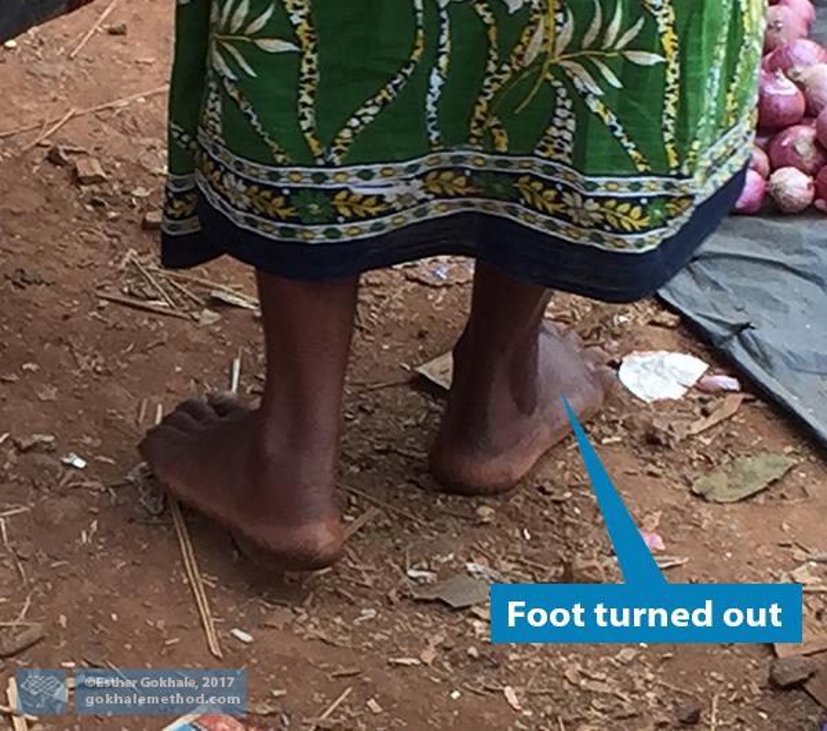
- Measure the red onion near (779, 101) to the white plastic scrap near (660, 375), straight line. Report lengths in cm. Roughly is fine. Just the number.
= 49
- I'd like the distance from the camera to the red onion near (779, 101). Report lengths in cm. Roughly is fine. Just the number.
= 271
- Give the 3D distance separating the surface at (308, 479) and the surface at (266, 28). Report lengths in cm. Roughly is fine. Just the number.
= 42
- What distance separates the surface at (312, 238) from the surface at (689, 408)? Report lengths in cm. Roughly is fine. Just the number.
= 60
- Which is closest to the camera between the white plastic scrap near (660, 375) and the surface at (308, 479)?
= surface at (308, 479)
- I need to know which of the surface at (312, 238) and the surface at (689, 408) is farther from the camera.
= surface at (689, 408)
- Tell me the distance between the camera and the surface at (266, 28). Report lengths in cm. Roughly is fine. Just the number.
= 178
